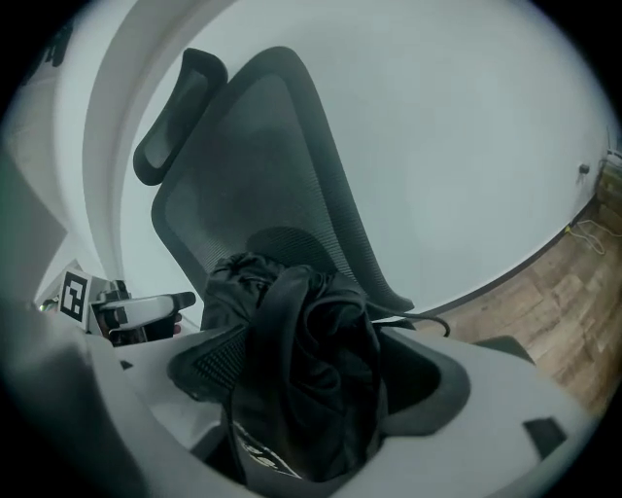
The distance from the camera to the spot at (289, 144) is 7.3 inches.
A string stretched from the spot at (326, 136) to the spot at (190, 155) would measure 11.2 inches.
The spot at (253, 237) and the spot at (228, 209) sit about 3.0 inches from each other.
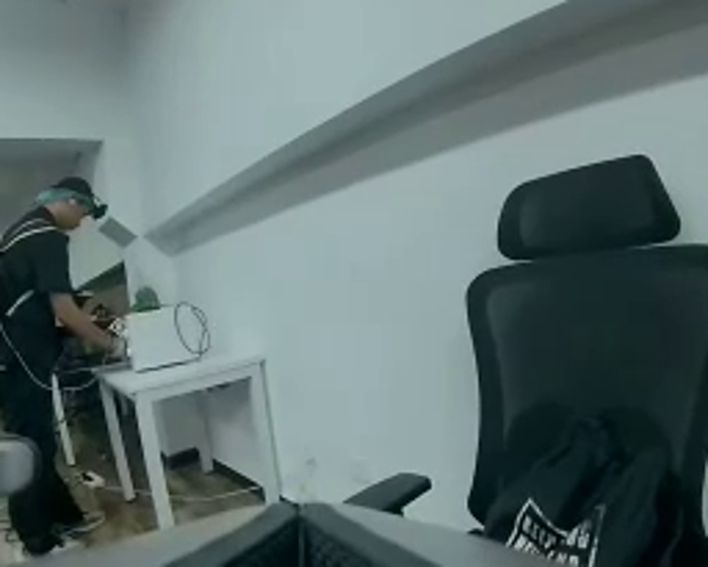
The distance from the camera to the spot at (313, 37) is 42.3 inches.
A string stretched from the spot at (568, 92) to the spot at (12, 131) would measure 96.4 inches.
The spot at (607, 31) and the spot at (363, 369) sit about 41.9 inches from each other.
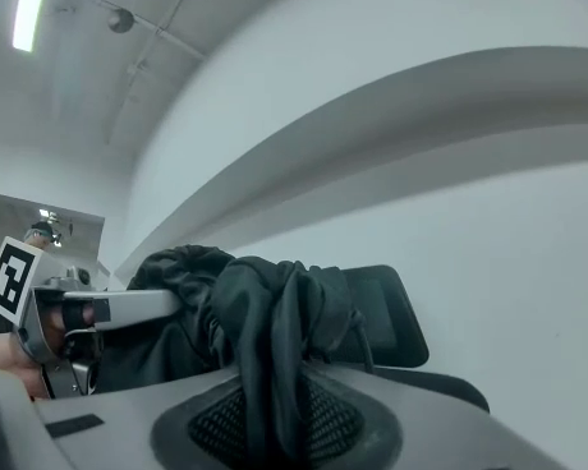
The distance from the camera to the spot at (436, 257) is 11.4 inches.
A string stretched from the spot at (237, 101) to the spot at (191, 160) would measure 10.0 inches.
The spot at (274, 97) and the spot at (301, 155) sit about 6.0 inches from each other.
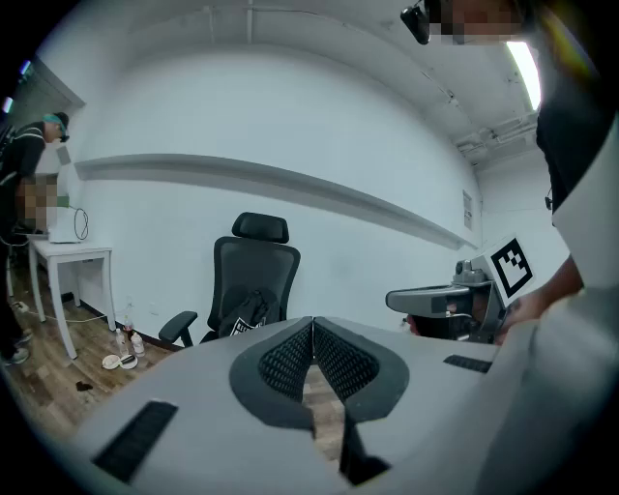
The distance from the camera to the spot at (437, 222) is 47.4 inches.
A string stretched from the spot at (267, 253) to the spot at (346, 160) would measure 32.0 inches.
The spot at (312, 309) and the spot at (437, 222) sit about 58.1 inches from each other.
